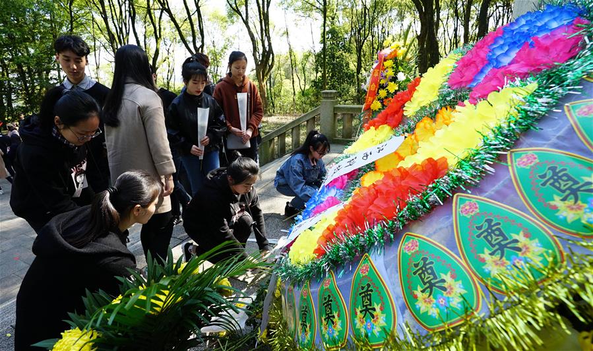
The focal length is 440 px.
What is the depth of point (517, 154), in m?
1.173
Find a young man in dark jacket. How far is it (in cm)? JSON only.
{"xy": [81, 81], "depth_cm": 303.7}
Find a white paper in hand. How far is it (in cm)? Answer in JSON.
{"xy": [202, 125], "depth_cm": 359.3}
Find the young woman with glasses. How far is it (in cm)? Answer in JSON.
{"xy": [54, 158], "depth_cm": 238.5}
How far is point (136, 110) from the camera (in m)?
2.559
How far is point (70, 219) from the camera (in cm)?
191.2
